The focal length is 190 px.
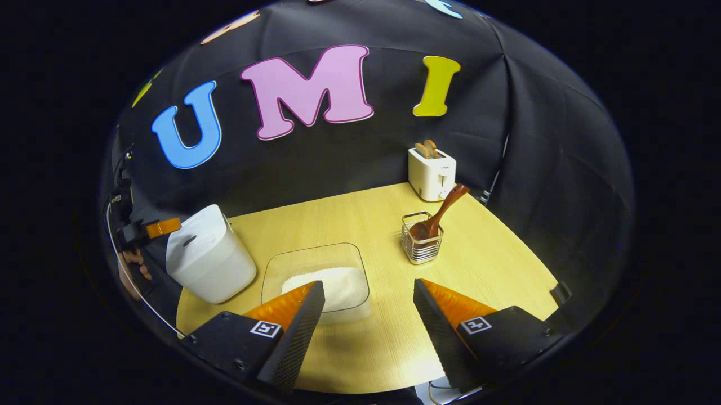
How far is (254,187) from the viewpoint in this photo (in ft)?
1.915

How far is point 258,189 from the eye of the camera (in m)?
0.600

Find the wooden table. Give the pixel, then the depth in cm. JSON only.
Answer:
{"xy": [507, 259], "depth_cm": 34.9}

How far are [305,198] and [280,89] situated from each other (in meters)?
0.482

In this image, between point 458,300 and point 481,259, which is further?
point 481,259

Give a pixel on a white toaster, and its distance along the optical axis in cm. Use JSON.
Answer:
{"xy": [431, 172], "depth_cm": 54.5}

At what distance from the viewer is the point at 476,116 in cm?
54.3

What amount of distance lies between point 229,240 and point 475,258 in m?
0.589

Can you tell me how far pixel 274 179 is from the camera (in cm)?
59.2

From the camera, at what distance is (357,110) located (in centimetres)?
46.9

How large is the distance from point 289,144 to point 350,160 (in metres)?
0.225

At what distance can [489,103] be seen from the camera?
48.0 cm

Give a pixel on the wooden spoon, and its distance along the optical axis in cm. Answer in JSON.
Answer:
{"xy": [438, 214], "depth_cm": 36.6}

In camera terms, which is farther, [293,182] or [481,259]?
[293,182]

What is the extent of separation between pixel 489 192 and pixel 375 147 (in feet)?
2.079

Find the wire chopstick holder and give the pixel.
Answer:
[421, 244]

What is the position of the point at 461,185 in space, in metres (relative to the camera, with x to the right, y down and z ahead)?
(0.206, -0.052, 0.332)

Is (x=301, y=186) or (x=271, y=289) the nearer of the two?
(x=271, y=289)

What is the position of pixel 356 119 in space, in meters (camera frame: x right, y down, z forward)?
(-0.016, -0.308, 0.496)

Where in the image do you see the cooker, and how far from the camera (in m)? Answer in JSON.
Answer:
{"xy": [209, 255], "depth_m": 0.259}

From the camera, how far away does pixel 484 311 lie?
2.94 inches

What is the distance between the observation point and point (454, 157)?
2.285ft
